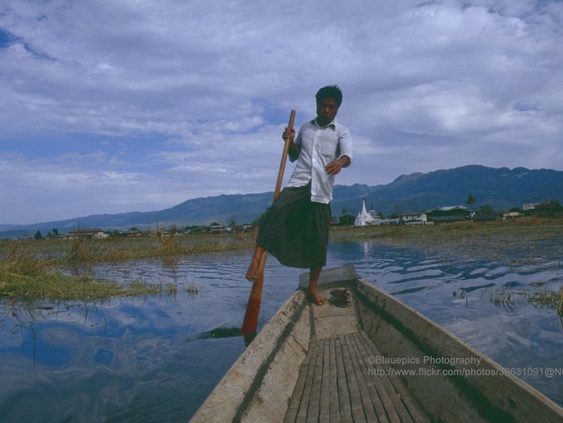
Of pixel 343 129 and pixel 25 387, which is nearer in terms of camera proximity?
pixel 25 387

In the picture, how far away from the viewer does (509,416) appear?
1550 mm

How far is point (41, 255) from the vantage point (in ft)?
47.4

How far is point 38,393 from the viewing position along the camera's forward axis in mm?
3247

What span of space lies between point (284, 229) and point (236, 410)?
8.41ft

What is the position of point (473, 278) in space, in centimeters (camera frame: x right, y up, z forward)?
(396, -139, 795)

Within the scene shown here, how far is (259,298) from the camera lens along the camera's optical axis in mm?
4104

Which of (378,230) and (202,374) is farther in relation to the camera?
(378,230)

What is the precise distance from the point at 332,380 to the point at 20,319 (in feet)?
16.7

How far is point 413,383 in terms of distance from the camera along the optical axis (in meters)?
2.33

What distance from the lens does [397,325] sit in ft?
10.3

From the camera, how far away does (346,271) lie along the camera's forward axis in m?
5.63

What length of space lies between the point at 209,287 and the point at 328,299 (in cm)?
434

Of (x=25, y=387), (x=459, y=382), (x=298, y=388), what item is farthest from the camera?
(x=25, y=387)

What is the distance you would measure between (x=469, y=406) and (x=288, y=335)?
1.59m

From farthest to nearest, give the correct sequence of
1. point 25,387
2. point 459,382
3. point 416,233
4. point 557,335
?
point 416,233, point 557,335, point 25,387, point 459,382

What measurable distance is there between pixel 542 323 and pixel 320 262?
2.79 meters

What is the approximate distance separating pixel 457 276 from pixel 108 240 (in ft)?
44.4

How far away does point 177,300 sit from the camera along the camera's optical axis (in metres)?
7.05

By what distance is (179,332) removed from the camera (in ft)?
16.5

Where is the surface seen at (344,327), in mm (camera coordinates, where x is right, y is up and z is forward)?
(659, -1207, 4034)

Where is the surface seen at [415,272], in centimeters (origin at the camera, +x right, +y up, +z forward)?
(327, -149, 941)

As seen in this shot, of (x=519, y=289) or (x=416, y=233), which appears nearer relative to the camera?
(x=519, y=289)
